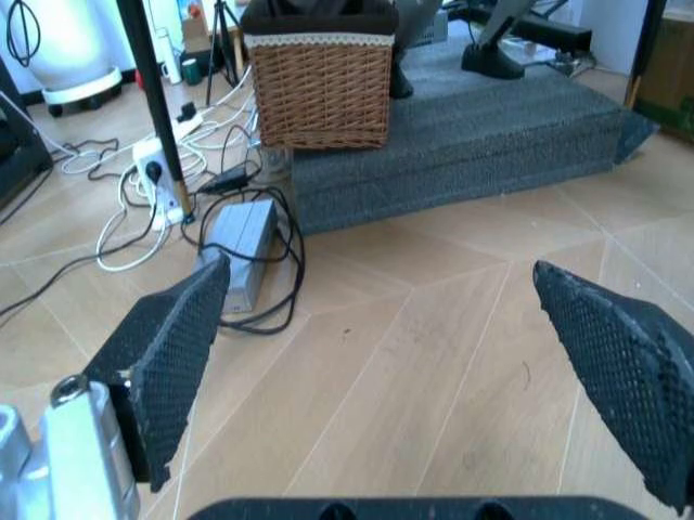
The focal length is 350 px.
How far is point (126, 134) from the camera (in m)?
1.553
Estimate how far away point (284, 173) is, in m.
1.062
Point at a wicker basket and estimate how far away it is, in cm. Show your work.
Pixel: (320, 75)
Edges: (252, 75), (390, 75)
Apparent size = 390 - 252 = 138 px
Physical size ≈ 29.5 cm
Distance = focal length × physical size / apparent size = 350 × 29.5 / 138 = 74.8 cm
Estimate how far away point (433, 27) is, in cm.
140.4
